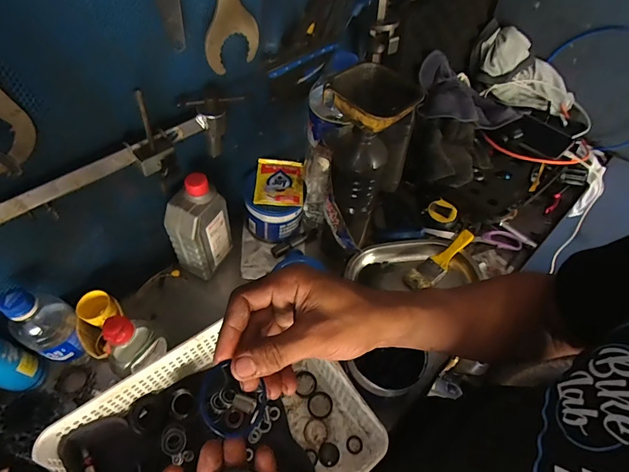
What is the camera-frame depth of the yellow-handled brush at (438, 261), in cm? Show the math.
Edges: (408, 287), (475, 236)
Physical size across the view ~ 14.1 cm
Size in the image = sqrt((475 - 408)**2 + (287 - 236)**2) = 84 px
Focal length ~ 380 px
Depth = focal length * physical size / size in the image = 380 * 14.1 / 84 = 63.8 cm
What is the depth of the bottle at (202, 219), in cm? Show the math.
Edges: (184, 178), (220, 264)
Physical size across the view ~ 13.9 cm
Size in the image = sqrt((220 - 184)**2 + (264 - 178)**2) = 93 px
Depth = focal length * physical size / size in the image = 380 * 13.9 / 93 = 56.8 cm
